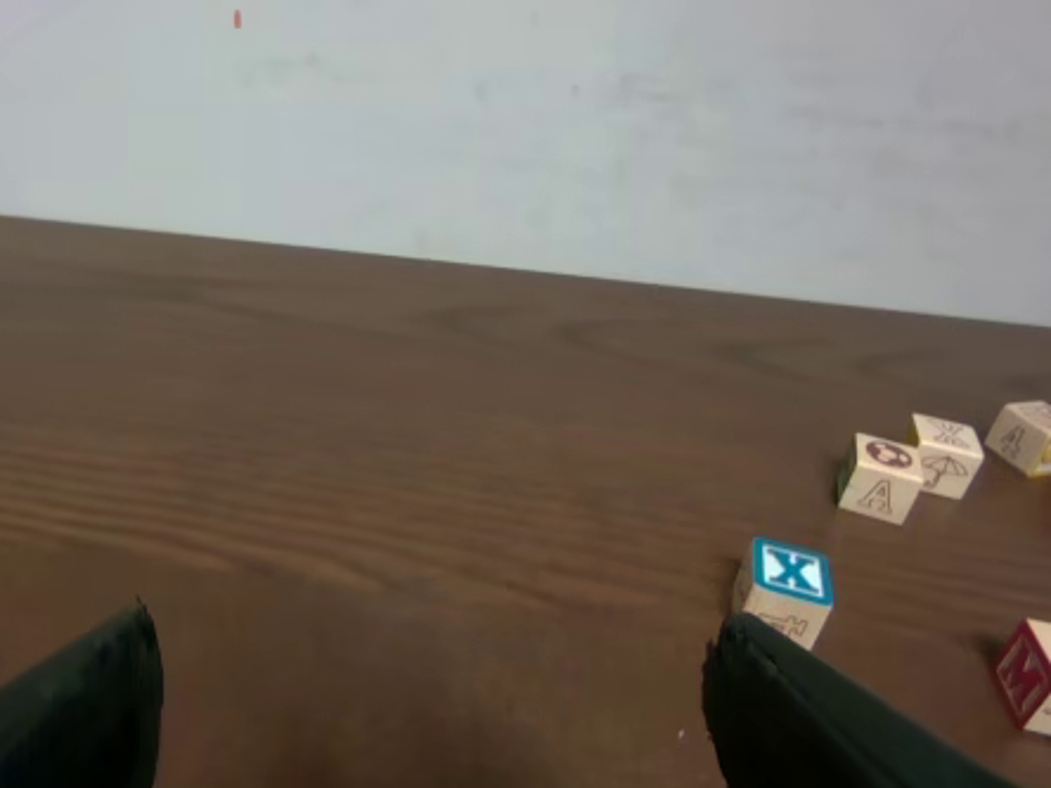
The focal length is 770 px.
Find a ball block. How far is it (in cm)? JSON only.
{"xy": [787, 592], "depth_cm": 29.2}
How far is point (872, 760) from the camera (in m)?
0.063
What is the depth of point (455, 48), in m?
0.530
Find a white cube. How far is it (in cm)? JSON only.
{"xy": [948, 441], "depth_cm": 39.0}
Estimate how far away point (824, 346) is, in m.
0.537
